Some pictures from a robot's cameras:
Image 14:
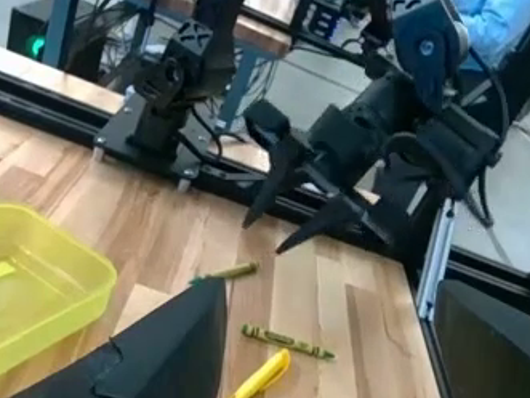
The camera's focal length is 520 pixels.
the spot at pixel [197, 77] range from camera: 57.2 cm.
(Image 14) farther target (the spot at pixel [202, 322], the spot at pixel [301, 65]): The spot at pixel [301, 65].
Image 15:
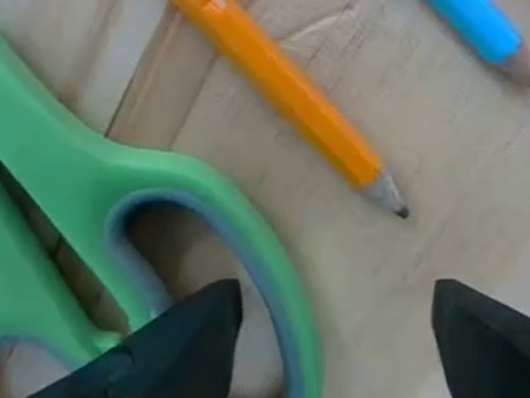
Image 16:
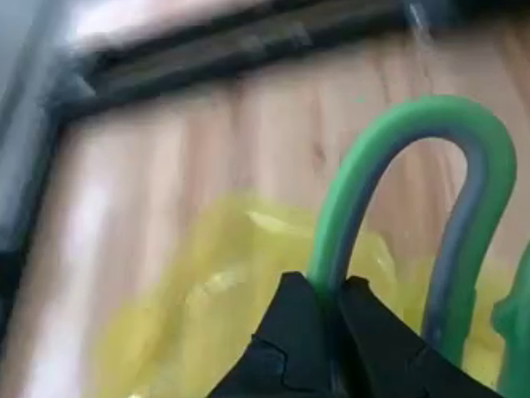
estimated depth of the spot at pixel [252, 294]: 30.8 cm.
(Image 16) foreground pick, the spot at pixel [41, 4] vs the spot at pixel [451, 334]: The spot at pixel [451, 334].
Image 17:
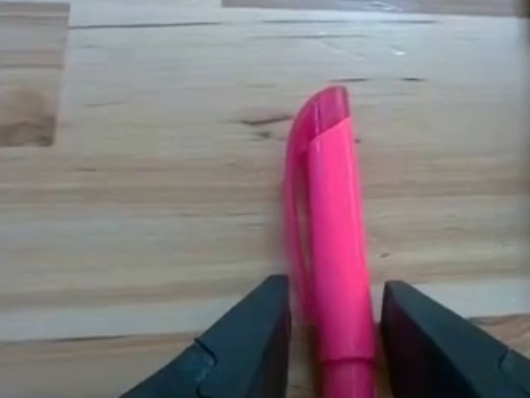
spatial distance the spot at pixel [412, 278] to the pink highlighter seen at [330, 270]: 2.1 cm.
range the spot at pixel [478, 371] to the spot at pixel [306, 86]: 7.4 cm.
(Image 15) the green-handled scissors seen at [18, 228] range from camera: 9.4 cm.
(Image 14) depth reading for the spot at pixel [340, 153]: 46.7 cm.
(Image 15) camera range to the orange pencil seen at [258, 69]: 8.9 cm.
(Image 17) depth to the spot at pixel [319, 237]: 9.8 cm.
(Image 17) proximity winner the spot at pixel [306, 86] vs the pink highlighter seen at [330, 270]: The pink highlighter seen at [330, 270].
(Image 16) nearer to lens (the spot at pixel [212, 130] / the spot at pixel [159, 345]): The spot at pixel [159, 345].
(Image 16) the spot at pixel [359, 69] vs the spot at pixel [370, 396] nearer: The spot at pixel [370, 396].
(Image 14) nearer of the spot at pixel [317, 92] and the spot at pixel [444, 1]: The spot at pixel [444, 1].
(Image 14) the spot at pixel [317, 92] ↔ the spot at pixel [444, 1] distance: 334.3 cm.
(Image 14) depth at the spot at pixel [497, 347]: 7.8 cm.
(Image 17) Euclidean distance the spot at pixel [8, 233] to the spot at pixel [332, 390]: 6.8 cm.
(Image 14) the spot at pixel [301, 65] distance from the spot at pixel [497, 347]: 412.4 cm.
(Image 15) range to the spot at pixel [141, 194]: 8.9 cm.
